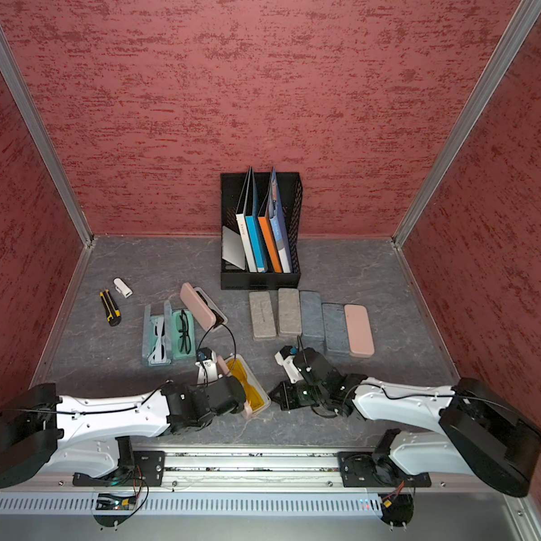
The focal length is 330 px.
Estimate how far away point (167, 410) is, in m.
0.555
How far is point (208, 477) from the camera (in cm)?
74.8
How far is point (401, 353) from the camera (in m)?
0.949
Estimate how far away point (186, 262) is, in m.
1.160
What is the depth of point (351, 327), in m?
0.964
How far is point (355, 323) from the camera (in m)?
0.975
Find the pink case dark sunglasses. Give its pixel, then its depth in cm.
(211, 319), 92.6 cm
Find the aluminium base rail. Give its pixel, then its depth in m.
(358, 469), 0.751 m
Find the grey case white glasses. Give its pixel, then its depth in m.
(157, 329), 0.961 m
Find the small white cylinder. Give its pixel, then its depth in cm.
(121, 287), 105.3 cm
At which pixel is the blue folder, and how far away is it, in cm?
(284, 249), 94.7 cm
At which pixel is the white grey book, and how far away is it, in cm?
(234, 249), 111.4 cm
